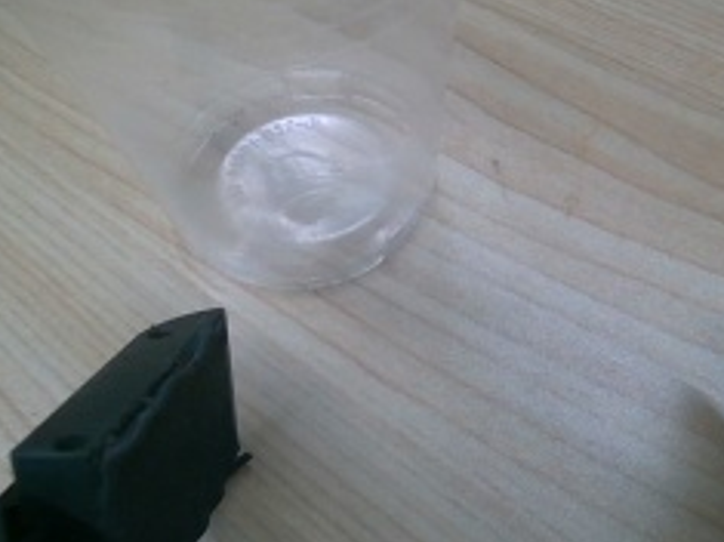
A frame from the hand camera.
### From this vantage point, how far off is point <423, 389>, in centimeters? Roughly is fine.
11

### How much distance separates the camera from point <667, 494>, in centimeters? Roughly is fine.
9

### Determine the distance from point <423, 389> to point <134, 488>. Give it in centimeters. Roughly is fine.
5

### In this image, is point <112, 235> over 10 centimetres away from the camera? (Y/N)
Y

